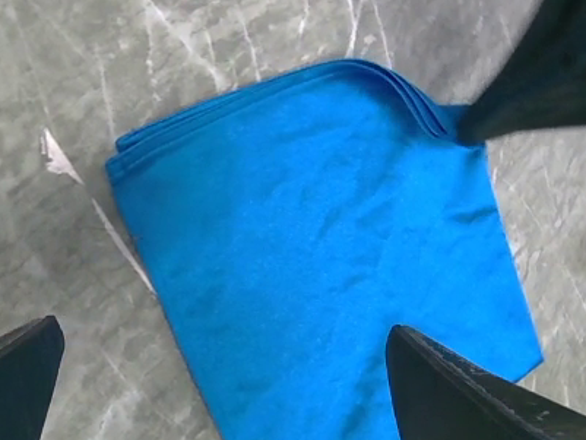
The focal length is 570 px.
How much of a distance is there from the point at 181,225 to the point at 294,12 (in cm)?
14.0

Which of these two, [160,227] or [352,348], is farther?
[352,348]

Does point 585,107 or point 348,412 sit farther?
point 348,412

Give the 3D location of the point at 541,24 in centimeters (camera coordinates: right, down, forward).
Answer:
(11.0, -8.6, 27.0)

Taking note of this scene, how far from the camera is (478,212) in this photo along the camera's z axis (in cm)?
40.2

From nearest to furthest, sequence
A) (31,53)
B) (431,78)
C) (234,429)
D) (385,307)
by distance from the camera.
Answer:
(31,53) → (234,429) → (385,307) → (431,78)

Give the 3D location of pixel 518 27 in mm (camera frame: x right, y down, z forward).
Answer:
(164, -141, 446)

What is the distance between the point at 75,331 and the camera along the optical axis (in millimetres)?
246

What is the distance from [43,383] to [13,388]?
1.8 cm

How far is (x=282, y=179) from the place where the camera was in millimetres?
313

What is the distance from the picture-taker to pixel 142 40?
0.908ft

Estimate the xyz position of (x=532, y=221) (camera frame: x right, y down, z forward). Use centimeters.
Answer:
(17.6, 0.2, 43.9)

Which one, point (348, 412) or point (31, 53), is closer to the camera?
point (31, 53)

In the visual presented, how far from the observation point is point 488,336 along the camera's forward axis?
1.305 ft

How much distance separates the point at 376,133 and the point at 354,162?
0.085 ft

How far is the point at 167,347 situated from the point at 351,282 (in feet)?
0.380

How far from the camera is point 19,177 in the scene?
0.783 ft

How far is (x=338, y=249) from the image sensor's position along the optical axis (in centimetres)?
32.9

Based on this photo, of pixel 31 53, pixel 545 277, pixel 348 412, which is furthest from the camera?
pixel 545 277

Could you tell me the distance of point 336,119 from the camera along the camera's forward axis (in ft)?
1.111

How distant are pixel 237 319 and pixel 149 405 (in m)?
0.061

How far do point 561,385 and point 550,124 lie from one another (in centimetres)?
23.8

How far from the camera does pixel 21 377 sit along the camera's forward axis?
11.7cm
